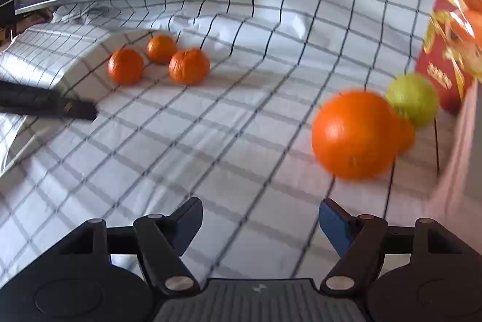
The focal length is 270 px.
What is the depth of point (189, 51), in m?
0.295
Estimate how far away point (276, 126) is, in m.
0.258
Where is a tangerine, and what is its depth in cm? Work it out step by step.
Position in the image: (188, 66)
Endpoints: (189, 49), (189, 85)
Apparent span = 85 - 49 = 36 px
Real span ≈ 4.1 cm
Depth = focal length · real span / apparent span = 270 · 4.1 / 36 = 30.8 cm
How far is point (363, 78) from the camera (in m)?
0.330
